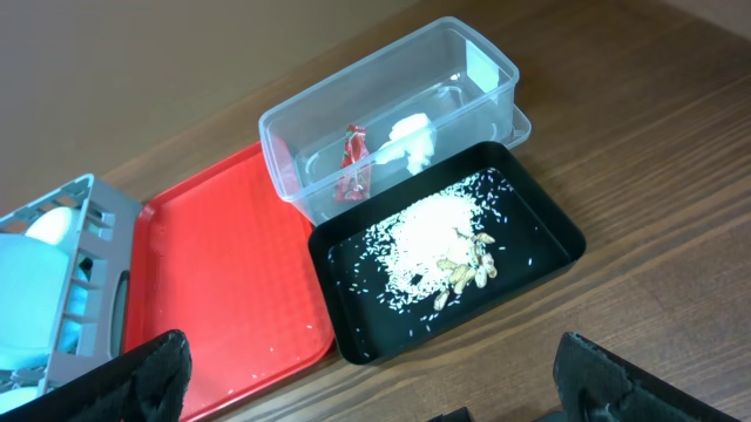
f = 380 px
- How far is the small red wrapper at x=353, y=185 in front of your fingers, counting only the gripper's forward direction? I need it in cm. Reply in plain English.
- To be level with the small red wrapper at x=353, y=185, the gripper must still advance 36 centimetres.
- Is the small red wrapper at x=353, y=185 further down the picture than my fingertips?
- No.
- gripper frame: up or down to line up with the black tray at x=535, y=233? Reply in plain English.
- To aim directly at the black tray at x=535, y=233, the end effector must shift, in its own frame, down.
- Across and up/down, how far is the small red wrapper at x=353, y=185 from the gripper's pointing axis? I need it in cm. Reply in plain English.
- The in-plane displacement from the gripper axis to the small red wrapper at x=353, y=185 amounts to 2 centimetres to the left and 9 centimetres down.
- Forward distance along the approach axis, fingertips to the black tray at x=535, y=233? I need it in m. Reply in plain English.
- Ignoring sideways offset, the black tray at x=535, y=233 is ahead of the fingertips along the gripper's pointing direction by 0.30 metres.
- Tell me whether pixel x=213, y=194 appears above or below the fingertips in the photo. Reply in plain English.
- Pixel x=213, y=194 appears above the fingertips in the photo.
